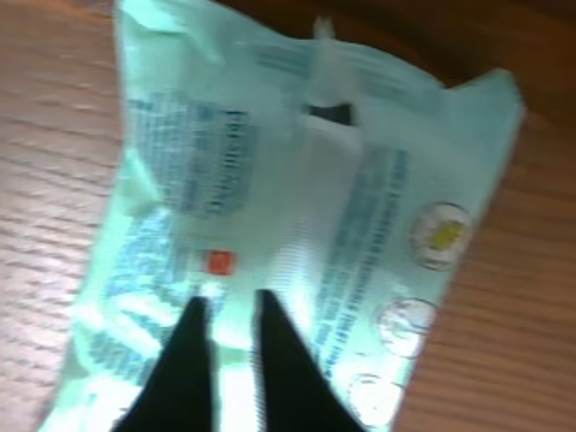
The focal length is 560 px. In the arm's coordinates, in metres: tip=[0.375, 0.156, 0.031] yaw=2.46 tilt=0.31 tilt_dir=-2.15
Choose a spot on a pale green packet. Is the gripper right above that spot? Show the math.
Pale green packet: at (272, 198)
Where the gripper would land: (223, 287)
Offset right in the picture ≈ 0.010 m
Offset up in the picture ≈ 0.020 m
Picture right, in the arm's axes = (cos(yaw), sin(yaw)) = (cos(2.46), sin(2.46)) = (-0.777, 0.630)
Picture up, in the arm's axes = (-sin(yaw), cos(yaw)) = (-0.630, -0.777)
Move = offset right × picture right + offset up × picture up = 0.010 × (-0.777, 0.630) + 0.020 × (-0.630, -0.777) = (-0.020, -0.009) m
Target = tip + move = (0.375, 0.156) + (-0.020, -0.009) = (0.355, 0.147) m
Distance to move = √((-0.020)² + (-0.009)²) = 0.022 m
Lined up (within 0.02 m)? 0.022 ≥ 0.02, so no
